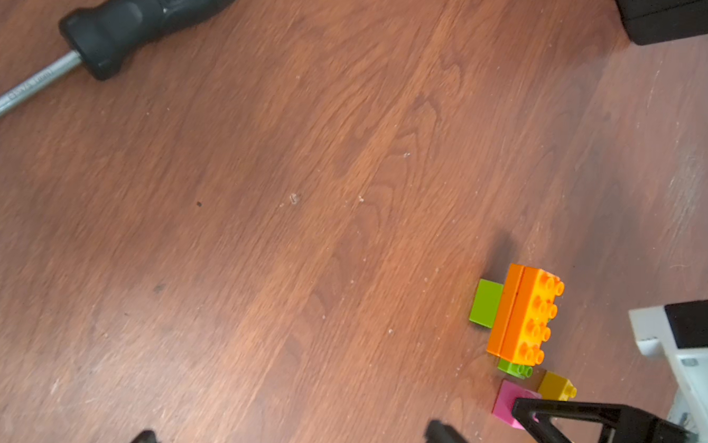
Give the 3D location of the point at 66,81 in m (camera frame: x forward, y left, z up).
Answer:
(0.123, 0.111, 0.051)

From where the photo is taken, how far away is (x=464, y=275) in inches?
11.16

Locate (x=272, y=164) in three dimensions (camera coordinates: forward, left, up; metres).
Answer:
(0.180, 0.043, 0.027)

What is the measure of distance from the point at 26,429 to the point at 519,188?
342 mm

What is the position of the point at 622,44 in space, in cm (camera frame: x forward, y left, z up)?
(39.6, -25.5, 16.0)

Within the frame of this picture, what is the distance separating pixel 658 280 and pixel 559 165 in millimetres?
307

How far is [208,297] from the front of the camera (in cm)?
16.6

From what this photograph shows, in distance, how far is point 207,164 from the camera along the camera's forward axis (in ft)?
0.524

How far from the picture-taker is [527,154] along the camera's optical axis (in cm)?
31.4

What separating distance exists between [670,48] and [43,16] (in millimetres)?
595

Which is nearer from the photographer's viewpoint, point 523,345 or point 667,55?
point 523,345

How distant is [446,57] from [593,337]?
346 millimetres

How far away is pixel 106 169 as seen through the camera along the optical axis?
0.441 ft

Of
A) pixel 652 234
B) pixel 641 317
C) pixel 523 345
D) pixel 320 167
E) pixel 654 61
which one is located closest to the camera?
pixel 320 167

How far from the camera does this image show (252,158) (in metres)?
0.173

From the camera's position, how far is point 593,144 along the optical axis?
14.98 inches

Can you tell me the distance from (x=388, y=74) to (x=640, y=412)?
0.275 m

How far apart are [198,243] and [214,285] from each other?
0.85 inches

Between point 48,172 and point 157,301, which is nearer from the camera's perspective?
point 48,172

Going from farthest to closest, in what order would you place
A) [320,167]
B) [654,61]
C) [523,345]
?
[654,61] → [523,345] → [320,167]

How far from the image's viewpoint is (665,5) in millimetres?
361

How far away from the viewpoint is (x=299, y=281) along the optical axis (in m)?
0.197

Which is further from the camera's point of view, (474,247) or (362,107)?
(474,247)
